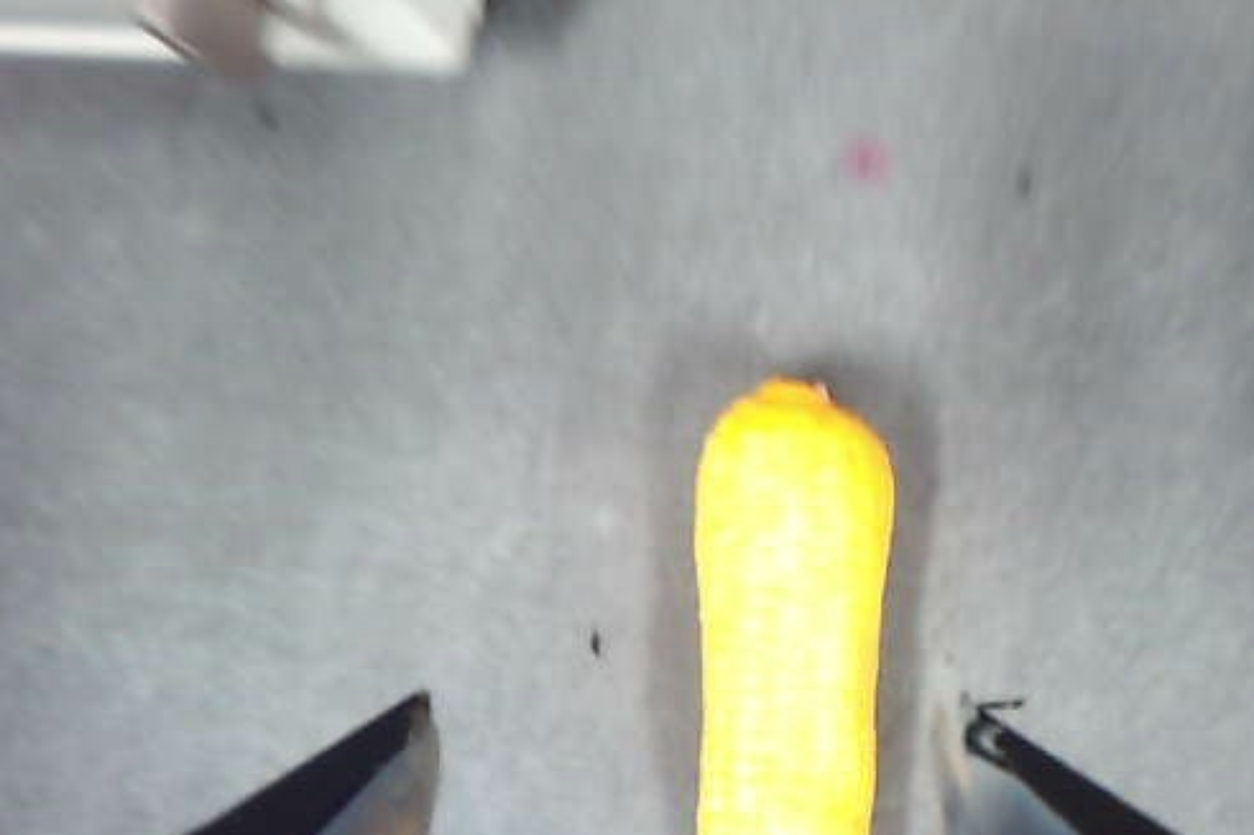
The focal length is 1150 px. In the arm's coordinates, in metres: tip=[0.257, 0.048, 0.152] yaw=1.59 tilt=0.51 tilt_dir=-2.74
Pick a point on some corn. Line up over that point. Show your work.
Corn: at (793, 688)
Where the gripper would land: (796, 679)
Gap right in the picture ≈ 0.000 m
Gap up in the picture ≈ -0.001 m
Picture right, in the arm's axes = (cos(yaw), sin(yaw)) = (cos(1.59), sin(1.59)) = (-0.019, 1.000)
Picture up, in the arm's axes = (-sin(yaw), cos(yaw)) = (-1.000, -0.019)
Move = gap right × picture right + gap up × picture up = 0.000 × (-0.019, 1.000) + (-0.001) × (-1.000, -0.019) = (0.001, 0.000) m
New position = tip + move = (0.257, 0.048) + (0.001, 0.000) = (0.258, 0.048) m
Distance to move = √(0.001² + 0.000²) = 0.001 m
Lined up to begin with (within 0.02 m)? 0.001 < 0.02, so yes
